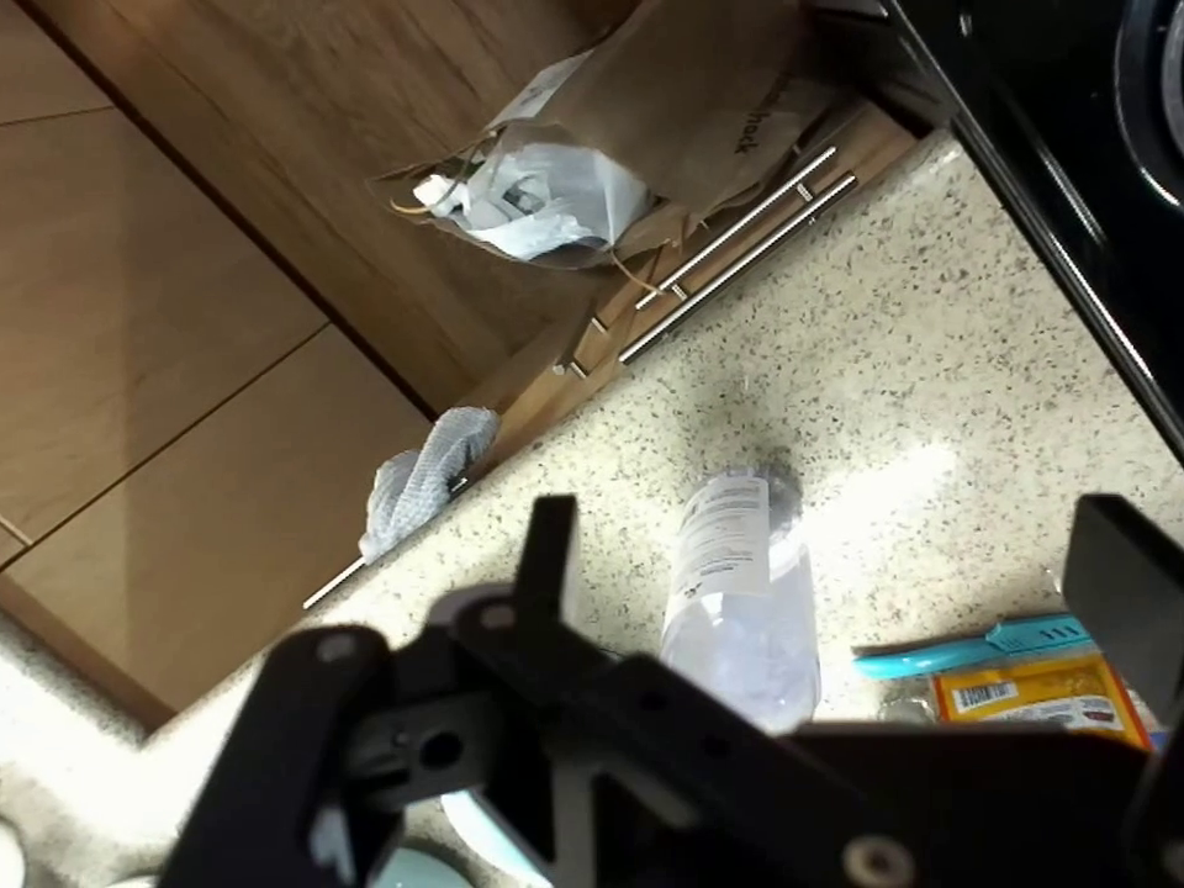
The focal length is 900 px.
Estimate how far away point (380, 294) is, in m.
1.46
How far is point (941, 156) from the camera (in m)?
0.49
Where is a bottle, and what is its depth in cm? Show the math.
Position in the image: (740, 600)
Edges: (667, 607), (813, 597)
Apparent size = sqrt((813 - 667)^2 + (607 - 597)^2) = 146 px
Physical size: about 7.7 cm
Depth = focal length * physical size / apparent size = 900 * 7.7 / 146 = 47.5 cm
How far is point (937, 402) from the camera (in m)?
0.55
